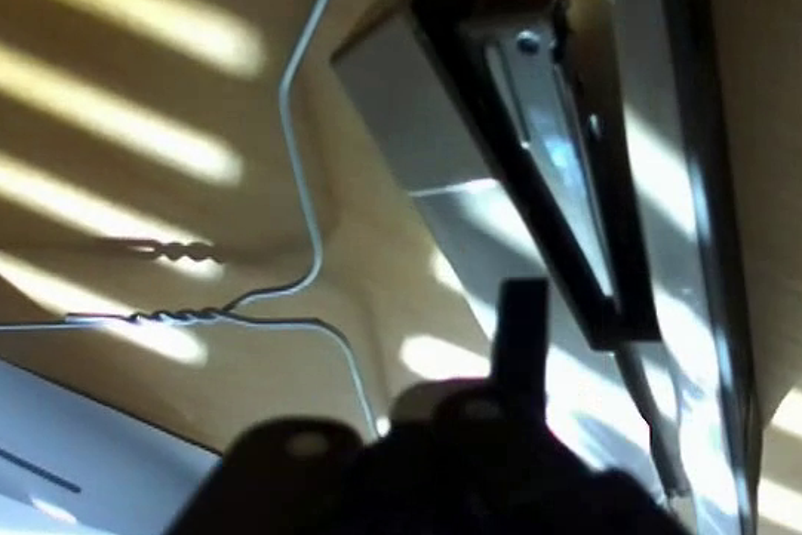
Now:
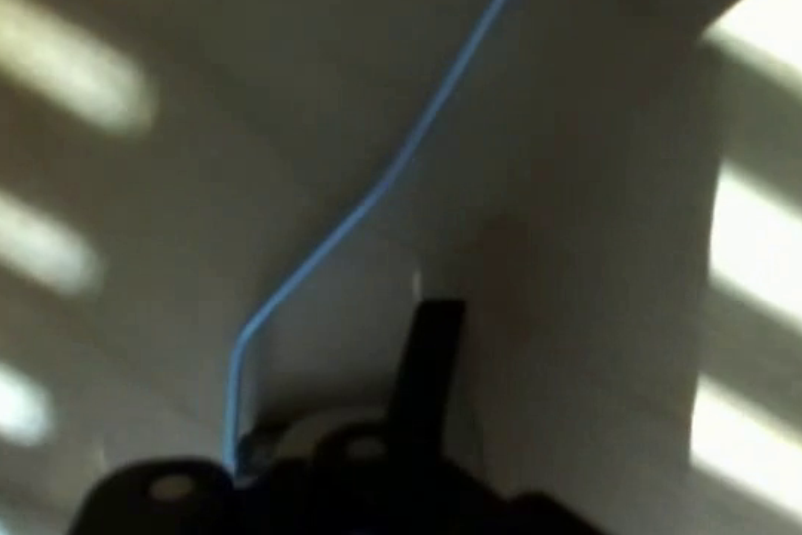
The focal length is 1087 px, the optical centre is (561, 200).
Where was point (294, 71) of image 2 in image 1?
out of view
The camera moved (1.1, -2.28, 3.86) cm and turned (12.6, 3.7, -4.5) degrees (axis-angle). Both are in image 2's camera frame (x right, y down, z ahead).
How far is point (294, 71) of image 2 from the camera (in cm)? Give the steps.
In image 1: out of view, so can't triangulate
Depth ≈ 15.1 cm
